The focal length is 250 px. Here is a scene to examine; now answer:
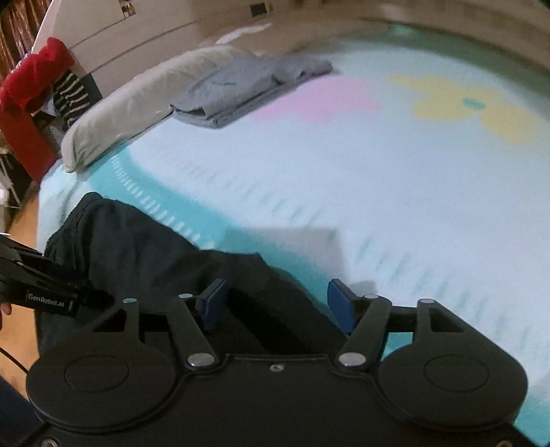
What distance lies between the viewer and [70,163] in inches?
15.56

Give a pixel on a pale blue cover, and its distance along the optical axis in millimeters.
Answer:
(395,193), 239 millimeters

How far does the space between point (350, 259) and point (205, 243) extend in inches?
5.19

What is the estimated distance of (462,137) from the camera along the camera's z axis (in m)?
0.28

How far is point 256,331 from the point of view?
15.3 centimetres

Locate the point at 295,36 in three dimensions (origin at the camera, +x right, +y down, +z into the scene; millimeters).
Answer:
(52, -640, 669)

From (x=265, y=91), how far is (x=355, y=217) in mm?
370

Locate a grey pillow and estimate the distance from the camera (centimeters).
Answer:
(138, 113), 46.9 centimeters

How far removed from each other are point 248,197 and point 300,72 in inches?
14.95

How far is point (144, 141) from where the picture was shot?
0.45 m

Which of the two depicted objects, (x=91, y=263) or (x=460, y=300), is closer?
(x=460, y=300)

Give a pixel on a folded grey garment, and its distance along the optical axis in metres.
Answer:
(248, 86), 0.435 metres

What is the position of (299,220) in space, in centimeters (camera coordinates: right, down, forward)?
(1.9, -1.3, 24.0)

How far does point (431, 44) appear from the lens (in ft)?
1.99

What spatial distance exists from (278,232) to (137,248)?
0.13 m

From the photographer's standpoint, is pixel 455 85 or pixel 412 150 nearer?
pixel 412 150

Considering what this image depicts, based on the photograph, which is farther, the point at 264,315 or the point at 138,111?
the point at 138,111

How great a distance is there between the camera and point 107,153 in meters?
0.46

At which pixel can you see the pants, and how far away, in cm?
[144,254], 21.6 cm

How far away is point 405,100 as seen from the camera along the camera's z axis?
1.205 feet

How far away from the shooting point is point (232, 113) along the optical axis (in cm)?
42.6
